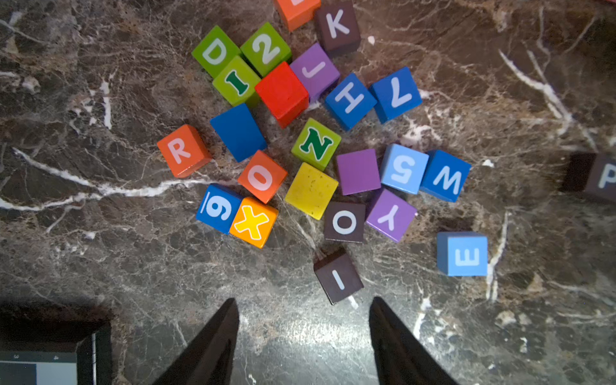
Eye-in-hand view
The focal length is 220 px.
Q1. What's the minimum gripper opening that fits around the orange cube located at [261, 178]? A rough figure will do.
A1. Maybe 3 cm.

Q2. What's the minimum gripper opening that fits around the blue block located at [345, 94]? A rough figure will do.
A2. Maybe 3 cm.

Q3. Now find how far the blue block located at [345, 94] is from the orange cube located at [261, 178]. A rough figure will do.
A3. I get 9 cm.

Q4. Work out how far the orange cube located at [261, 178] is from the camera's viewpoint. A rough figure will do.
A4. 17 cm, roughly.

